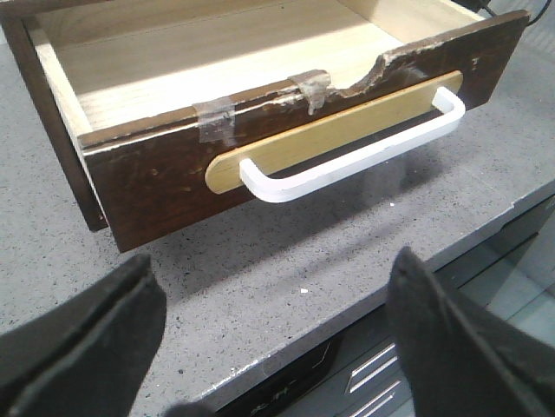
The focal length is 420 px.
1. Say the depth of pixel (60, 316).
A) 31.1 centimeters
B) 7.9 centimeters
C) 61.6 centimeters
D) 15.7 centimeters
B
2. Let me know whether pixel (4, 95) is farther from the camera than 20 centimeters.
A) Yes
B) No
A
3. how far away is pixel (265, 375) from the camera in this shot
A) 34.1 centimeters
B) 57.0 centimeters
A
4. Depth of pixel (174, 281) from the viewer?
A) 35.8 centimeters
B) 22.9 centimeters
A
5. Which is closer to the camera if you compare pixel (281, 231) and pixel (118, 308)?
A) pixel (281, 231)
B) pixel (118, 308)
B
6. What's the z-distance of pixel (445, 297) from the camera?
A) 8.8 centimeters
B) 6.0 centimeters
A
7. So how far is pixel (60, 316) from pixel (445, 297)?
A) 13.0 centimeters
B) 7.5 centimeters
B
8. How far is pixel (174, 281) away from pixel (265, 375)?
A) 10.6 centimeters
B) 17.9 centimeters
A
